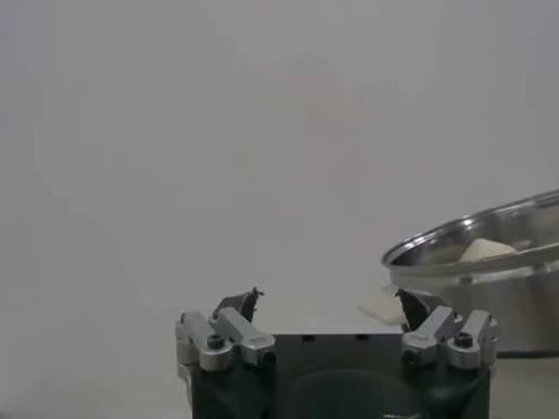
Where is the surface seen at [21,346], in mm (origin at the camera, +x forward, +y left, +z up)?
(581, 383, -204)

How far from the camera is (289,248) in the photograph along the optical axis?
64.6 cm

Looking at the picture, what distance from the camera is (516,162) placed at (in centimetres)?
73.1

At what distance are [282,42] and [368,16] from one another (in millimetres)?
179

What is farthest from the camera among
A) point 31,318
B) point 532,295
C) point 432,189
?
point 432,189

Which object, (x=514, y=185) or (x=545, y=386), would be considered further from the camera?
(x=514, y=185)

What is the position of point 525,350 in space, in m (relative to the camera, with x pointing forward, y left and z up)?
(0.239, -0.166, -0.095)

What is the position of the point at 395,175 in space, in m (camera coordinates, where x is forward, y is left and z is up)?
(0.690, -0.218, 0.063)

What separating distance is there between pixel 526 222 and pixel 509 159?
344 mm

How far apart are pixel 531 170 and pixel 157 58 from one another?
0.741m

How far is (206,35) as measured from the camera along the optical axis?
64.5cm

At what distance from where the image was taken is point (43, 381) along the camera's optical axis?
58.2 cm

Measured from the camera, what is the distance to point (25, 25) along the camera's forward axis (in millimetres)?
601

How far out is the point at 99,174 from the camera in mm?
605

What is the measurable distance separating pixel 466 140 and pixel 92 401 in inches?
31.30

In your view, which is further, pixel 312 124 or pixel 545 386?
pixel 312 124

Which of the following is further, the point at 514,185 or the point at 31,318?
the point at 514,185

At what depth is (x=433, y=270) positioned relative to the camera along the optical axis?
28.1cm

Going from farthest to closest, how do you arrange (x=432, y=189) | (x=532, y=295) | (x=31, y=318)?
(x=432, y=189), (x=31, y=318), (x=532, y=295)

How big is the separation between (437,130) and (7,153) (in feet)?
2.383

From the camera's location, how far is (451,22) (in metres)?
0.732

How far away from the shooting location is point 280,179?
650 mm

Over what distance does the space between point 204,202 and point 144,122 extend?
0.517ft
